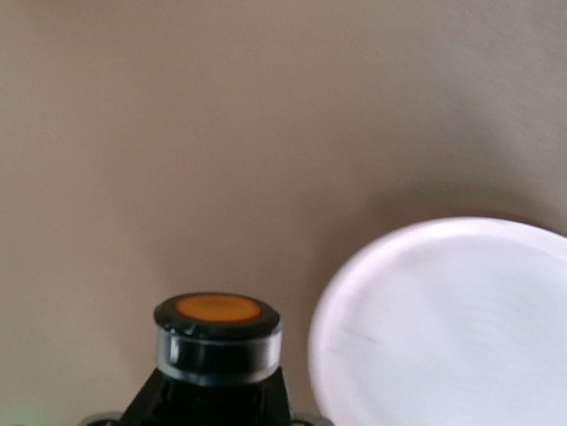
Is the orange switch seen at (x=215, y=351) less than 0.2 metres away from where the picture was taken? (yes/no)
yes
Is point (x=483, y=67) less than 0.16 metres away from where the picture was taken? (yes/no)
no
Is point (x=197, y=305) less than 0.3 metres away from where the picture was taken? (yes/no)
yes
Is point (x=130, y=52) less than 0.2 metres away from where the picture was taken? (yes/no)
no
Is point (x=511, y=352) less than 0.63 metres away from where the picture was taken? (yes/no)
yes
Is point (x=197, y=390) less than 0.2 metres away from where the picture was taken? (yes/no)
yes
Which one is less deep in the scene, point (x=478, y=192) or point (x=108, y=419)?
point (x=108, y=419)
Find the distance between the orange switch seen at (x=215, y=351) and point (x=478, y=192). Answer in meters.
~0.204 metres
